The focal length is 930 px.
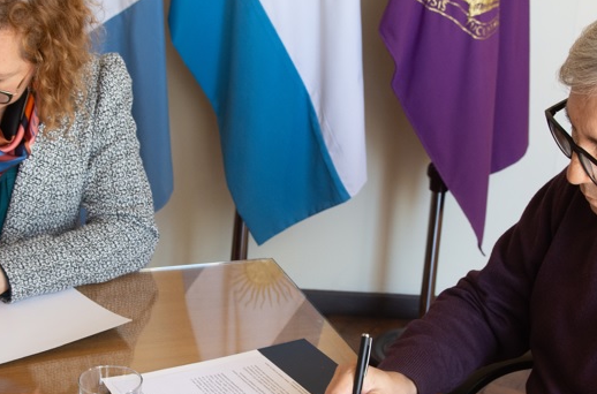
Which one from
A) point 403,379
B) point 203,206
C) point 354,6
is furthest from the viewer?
point 203,206

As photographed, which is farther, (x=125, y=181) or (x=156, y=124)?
(x=156, y=124)

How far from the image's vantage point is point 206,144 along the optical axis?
312 centimetres

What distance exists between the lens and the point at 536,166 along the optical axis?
3.22m

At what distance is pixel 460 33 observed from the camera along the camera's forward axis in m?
2.69

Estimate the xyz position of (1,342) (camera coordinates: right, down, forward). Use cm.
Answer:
(-45, 22, 140)

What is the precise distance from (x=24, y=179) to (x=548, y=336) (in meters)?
1.01

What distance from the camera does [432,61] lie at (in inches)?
107

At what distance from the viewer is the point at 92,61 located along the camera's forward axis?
1.89 m

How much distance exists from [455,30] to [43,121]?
1.33m

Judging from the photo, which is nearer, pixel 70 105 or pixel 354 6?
pixel 70 105

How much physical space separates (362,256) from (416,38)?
3.00ft

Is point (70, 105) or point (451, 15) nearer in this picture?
point (70, 105)

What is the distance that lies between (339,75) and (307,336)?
134cm

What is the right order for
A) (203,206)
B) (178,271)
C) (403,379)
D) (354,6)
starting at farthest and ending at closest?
(203,206)
(354,6)
(178,271)
(403,379)

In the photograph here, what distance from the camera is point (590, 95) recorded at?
1.23m

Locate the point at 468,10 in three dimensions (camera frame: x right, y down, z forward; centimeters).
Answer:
(48, -53, 268)

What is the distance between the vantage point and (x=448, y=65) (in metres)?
2.71

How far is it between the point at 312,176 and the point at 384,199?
495mm

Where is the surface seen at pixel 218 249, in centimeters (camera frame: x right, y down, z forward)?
(-28, 18, 326)

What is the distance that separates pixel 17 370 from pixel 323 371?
443 mm

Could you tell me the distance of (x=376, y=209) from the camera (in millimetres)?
3270

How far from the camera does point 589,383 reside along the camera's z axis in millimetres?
1340
